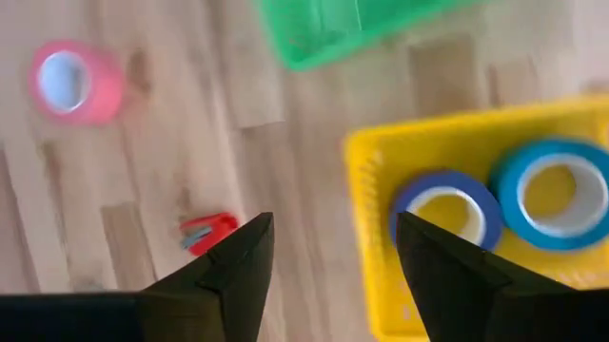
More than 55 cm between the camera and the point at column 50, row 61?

No.

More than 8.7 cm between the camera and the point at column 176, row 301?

No.

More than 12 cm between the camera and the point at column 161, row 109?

Yes.

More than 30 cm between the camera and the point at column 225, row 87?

No.

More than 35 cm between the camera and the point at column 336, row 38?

No.

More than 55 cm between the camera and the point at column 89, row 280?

No.

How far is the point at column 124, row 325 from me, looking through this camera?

3.6 cm.

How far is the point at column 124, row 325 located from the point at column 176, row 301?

0.8 cm.

